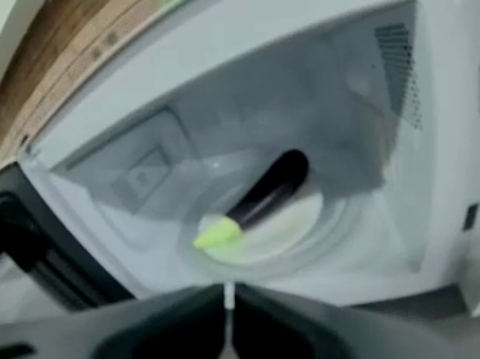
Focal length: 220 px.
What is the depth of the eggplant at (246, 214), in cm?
24.8
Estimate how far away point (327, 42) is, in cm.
25.0
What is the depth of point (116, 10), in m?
0.40
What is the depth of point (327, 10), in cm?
6.1
